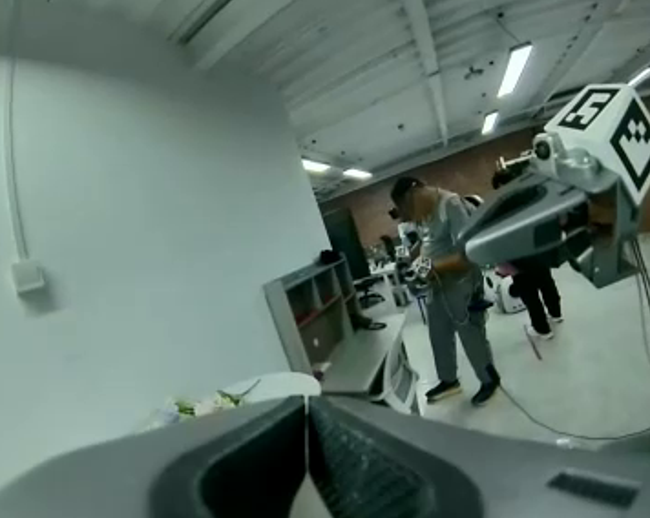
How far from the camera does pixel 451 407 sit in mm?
1754

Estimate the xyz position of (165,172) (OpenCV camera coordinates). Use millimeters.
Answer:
(-691, -380, 1062)

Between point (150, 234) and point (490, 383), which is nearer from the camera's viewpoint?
point (150, 234)

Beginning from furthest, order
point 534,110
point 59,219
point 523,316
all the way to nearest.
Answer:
point 534,110 > point 523,316 > point 59,219

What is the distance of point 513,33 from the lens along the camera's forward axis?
1970 millimetres

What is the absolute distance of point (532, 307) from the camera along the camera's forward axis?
2137mm

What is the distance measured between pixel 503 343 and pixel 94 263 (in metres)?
2.994

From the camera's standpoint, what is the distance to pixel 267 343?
53.57 inches

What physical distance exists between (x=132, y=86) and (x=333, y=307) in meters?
1.712

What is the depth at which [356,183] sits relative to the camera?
4.858 metres

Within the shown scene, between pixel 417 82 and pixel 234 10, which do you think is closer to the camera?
pixel 234 10

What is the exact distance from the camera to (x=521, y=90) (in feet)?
11.153

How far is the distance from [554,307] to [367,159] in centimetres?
346.2

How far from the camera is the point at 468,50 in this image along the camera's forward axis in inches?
87.08

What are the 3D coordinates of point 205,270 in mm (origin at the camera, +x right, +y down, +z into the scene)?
(-523, 52, 1142)

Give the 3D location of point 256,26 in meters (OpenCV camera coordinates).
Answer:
(-0.344, -1.223, 1.164)

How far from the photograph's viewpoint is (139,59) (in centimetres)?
100.7

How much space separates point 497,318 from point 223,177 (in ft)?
10.175

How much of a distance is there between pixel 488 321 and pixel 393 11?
10.173 ft

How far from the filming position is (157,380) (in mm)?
833

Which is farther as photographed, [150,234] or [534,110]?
[534,110]

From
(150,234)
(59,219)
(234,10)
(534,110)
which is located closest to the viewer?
(59,219)

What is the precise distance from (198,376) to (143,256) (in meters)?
0.514
